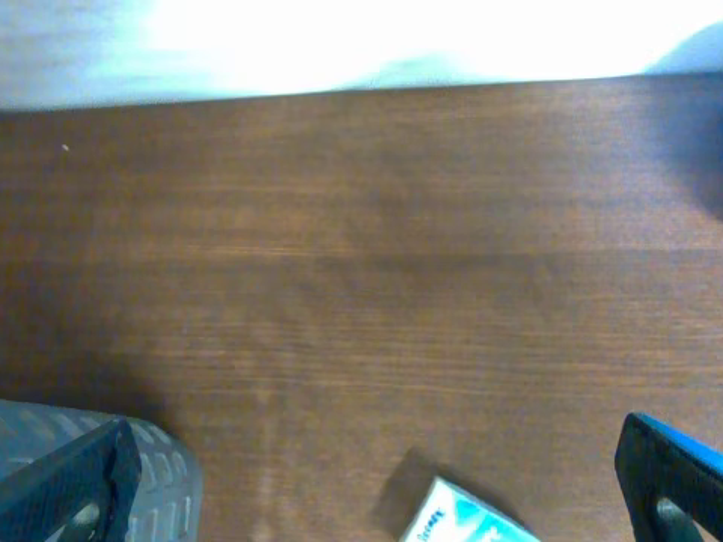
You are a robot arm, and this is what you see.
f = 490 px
1. Report the depth value at point (326, 68). Use inches. A rough figure will do. Write numbers in words.
sixteen inches
2. camera to point (202, 229) longer than camera to point (494, 462)? Reply YES or NO.
YES
3. In this picture, how far from the camera is point (517, 101), in inches? A rough figure will do. Write numbers in words.
sixteen inches
4. What is the distance between the camera and point (39, 101), in inches? A rough figure will do. Write numbers in words.
eighteen inches
5. Is point (8, 339) less than 9.8 inches out from the lens? Reply YES or NO.
NO
6. Depth reading at point (655, 57), in inches? A rough figure will do. Write numbers in words.
fourteen inches
7. Any idea how far point (494, 462) is from point (202, 229), in inches? A rough figure will do. Write numbers in words.
eleven inches
